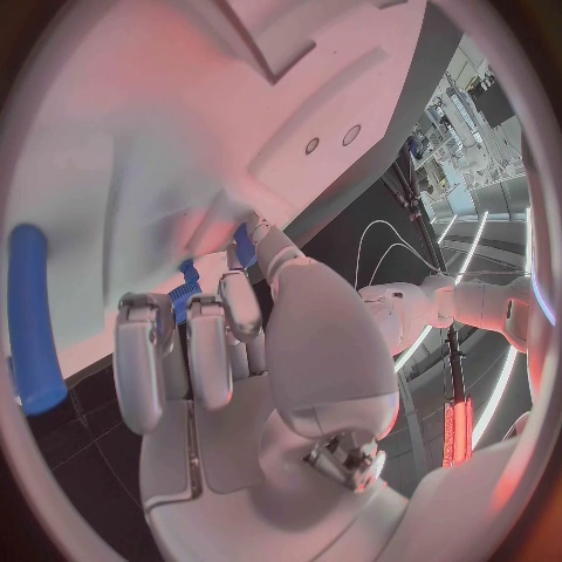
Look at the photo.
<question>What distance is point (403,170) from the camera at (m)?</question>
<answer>The depth is 0.495 m.</answer>
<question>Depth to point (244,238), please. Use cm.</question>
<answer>12.8 cm.</answer>
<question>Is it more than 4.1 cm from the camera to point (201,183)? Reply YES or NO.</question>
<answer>YES</answer>
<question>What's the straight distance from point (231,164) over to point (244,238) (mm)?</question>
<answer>Close to 56 mm.</answer>
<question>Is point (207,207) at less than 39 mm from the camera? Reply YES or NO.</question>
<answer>NO</answer>
